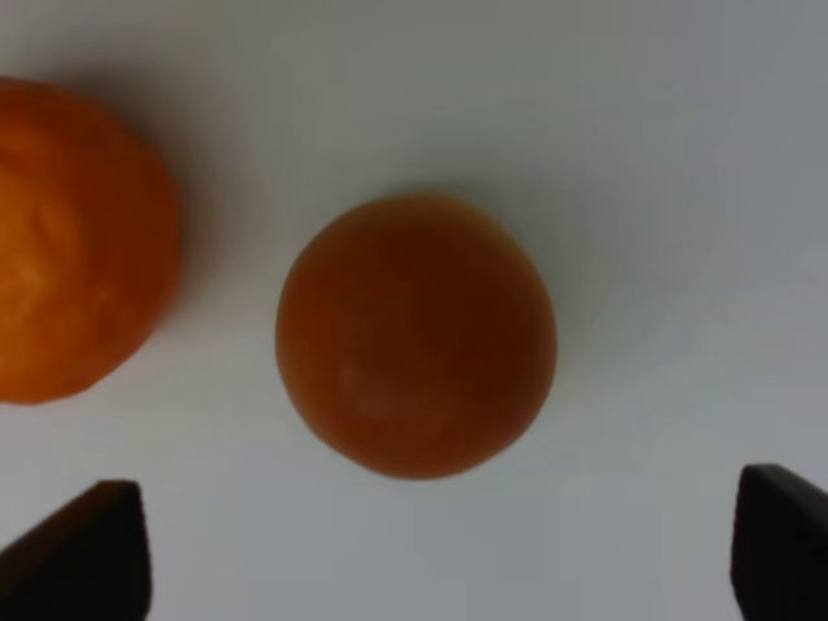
1. Does the peach measure wider than 3 cm across?
Yes
